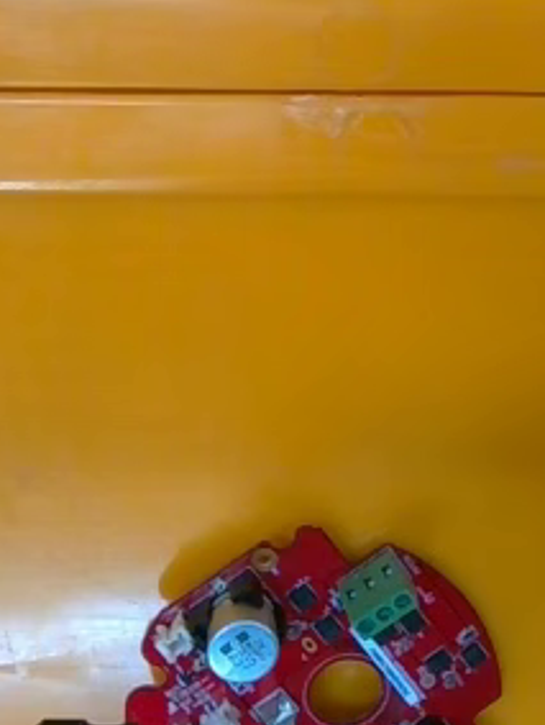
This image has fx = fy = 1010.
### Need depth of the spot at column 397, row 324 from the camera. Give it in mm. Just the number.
224

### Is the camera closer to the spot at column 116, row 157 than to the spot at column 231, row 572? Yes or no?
yes

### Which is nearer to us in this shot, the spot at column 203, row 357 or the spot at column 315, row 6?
spot at column 315, row 6

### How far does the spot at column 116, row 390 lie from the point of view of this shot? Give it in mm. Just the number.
235

